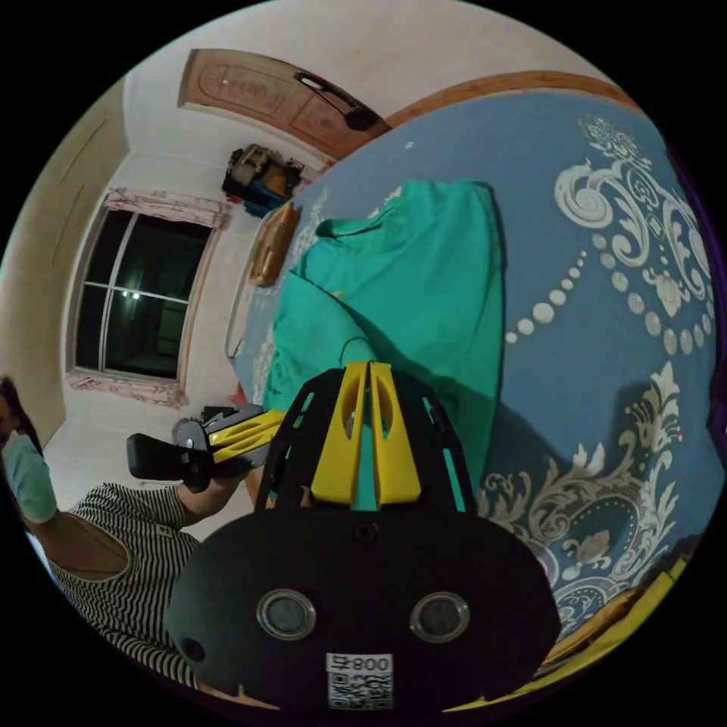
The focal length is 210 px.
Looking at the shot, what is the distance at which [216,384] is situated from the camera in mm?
2566

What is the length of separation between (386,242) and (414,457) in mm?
286

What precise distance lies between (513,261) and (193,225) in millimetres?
3420

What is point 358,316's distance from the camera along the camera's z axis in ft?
0.951

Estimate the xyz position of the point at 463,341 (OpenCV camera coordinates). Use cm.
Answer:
(9.3, -2.6, 17.7)

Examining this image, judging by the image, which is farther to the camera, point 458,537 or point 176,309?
point 176,309

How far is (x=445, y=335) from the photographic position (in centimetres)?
19.2

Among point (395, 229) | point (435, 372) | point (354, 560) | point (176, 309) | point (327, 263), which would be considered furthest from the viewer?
point (176, 309)

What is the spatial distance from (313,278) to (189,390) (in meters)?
2.995

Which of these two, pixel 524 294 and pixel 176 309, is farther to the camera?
pixel 176 309

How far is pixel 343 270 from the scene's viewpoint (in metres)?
0.342

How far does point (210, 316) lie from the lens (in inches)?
90.41

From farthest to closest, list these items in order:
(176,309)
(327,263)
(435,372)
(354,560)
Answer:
(176,309)
(327,263)
(435,372)
(354,560)

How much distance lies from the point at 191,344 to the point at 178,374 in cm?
53.9

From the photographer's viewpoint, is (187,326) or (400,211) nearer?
(400,211)

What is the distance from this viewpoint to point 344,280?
0.336 m

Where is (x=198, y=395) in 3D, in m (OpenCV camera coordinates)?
(-2.255, 0.361, 2.429)

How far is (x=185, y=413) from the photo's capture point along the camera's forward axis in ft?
7.689

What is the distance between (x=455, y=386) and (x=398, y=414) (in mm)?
114

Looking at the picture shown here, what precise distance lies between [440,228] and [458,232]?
0.023m

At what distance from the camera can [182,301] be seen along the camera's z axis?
2172mm

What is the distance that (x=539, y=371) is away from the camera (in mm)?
129

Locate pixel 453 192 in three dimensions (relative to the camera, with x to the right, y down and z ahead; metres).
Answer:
(0.108, -0.206, 0.183)
